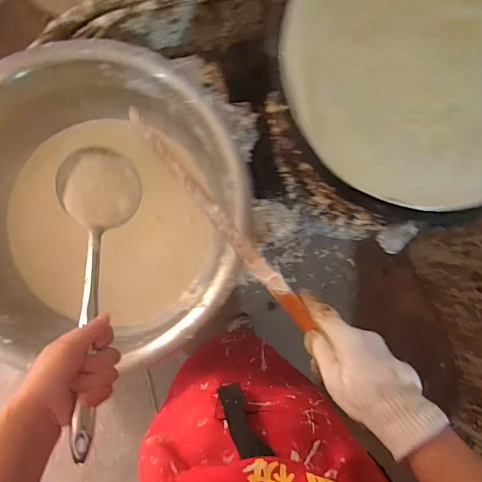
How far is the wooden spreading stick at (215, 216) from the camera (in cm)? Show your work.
Opposite edges: (129, 112), (312, 331)
Physical span ~ 32.0 cm
Span in the image = sqrt((312 - 129)**2 + (331 - 112)**2) = 285 px
Focal length ~ 400 px
Distance from the camera = focal length * physical span / span in the image = 400 * 32.0 / 285 = 44.9 cm
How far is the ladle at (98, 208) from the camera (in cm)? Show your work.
Opposite edges: (82, 148), (82, 464)
Physical span ~ 34.6 cm
Span in the image = 464 - 148 = 316 px
Distance from the camera = focal length * physical span / span in the image = 400 * 34.6 / 316 = 43.8 cm
